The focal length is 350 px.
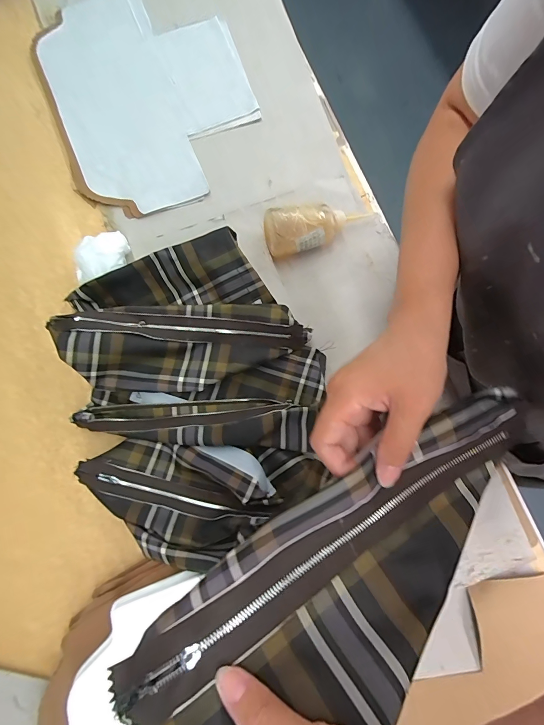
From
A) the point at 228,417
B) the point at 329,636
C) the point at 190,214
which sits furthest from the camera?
the point at 190,214

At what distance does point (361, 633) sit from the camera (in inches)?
8.23

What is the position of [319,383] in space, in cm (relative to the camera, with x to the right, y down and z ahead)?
(6.5, 2.8, 47.5)

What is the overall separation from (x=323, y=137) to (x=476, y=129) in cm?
40.1

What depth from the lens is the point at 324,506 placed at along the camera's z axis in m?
0.22

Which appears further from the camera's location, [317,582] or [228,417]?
[228,417]

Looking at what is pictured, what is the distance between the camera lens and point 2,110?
1.770ft

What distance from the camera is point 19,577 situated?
44.4 centimetres

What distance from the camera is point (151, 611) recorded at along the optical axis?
1.252 feet

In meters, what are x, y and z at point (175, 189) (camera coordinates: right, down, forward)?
(-0.152, -0.272, 0.542)

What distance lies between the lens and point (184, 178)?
548 millimetres

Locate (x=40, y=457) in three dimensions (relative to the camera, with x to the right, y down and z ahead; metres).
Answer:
(-0.317, 0.130, 0.472)

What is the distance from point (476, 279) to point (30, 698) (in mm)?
649

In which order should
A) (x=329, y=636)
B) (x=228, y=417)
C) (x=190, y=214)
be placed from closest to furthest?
1. (x=329, y=636)
2. (x=228, y=417)
3. (x=190, y=214)

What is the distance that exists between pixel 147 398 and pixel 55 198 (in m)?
0.35

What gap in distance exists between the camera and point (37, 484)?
0.47 meters

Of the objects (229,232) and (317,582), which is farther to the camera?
(229,232)

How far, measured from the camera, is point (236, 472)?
0.43 metres

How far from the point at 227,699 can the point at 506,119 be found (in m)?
0.35

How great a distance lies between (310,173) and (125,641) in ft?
2.16

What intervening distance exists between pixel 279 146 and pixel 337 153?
9.3cm

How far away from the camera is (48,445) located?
47.6cm

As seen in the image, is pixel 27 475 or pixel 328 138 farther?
pixel 328 138
